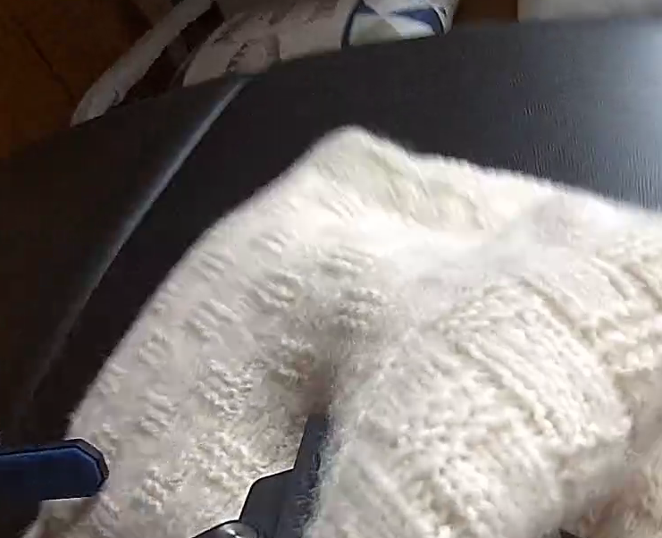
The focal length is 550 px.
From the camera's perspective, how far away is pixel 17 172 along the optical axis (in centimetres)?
70.7

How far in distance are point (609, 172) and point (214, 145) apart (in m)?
0.307

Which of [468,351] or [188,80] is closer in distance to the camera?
[468,351]

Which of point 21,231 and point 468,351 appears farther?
point 21,231

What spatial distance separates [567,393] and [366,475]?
0.033 meters

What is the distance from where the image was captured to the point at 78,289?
1.266 ft

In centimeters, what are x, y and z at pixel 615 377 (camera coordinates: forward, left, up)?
(7.7, -4.4, -1.7)

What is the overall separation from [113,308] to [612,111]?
0.333m

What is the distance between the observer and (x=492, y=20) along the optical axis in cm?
84.2

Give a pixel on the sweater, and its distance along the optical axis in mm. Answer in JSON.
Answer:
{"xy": [487, 374], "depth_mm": 80}

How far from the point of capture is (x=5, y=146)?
3.854 feet

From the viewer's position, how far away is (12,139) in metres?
1.187

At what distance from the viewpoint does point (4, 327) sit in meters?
0.409

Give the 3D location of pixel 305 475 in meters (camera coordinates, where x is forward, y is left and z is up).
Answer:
(0.096, 0.005, -0.038)

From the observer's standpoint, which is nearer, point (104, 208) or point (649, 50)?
point (649, 50)

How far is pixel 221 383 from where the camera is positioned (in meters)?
0.164

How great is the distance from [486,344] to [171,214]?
342 millimetres

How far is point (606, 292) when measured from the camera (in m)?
0.084
